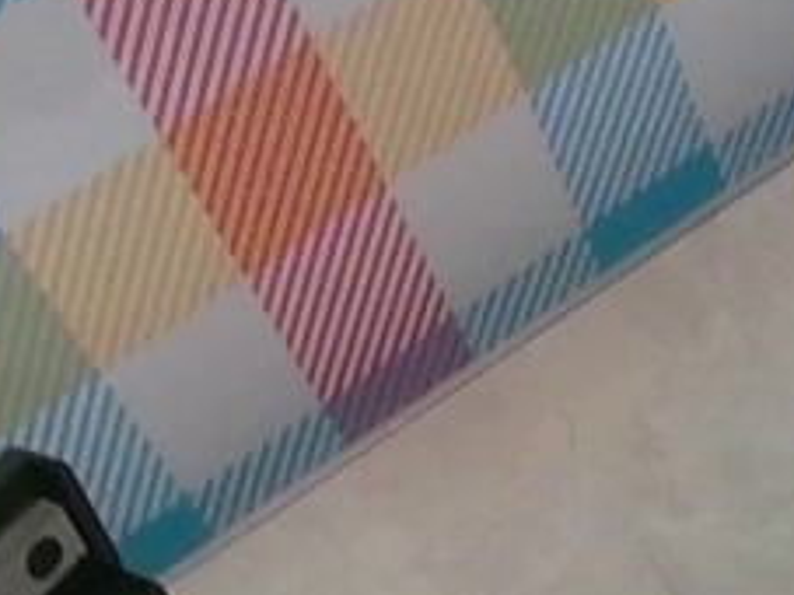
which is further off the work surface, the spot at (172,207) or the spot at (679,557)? The spot at (172,207)
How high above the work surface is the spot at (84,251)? Around 13.4 centimetres
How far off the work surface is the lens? Around 36.5 centimetres
